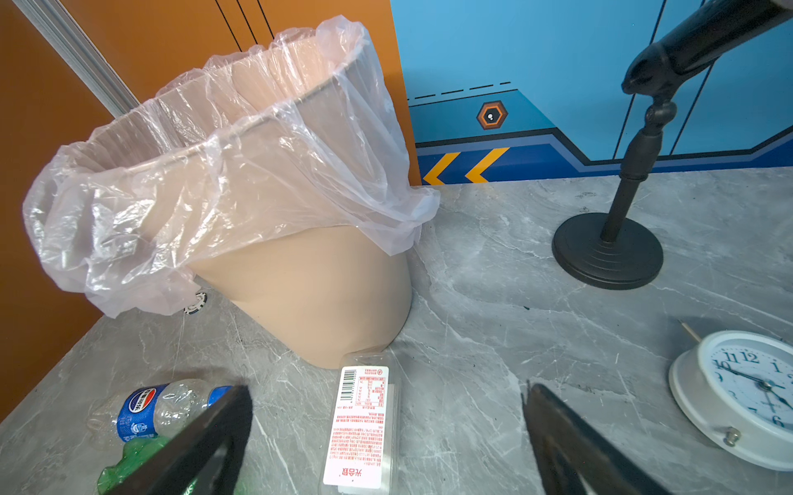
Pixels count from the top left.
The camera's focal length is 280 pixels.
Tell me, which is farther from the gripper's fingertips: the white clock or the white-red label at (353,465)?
the white clock
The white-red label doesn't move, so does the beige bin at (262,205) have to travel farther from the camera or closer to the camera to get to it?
farther
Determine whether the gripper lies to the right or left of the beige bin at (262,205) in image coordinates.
right
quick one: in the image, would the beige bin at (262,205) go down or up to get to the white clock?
down
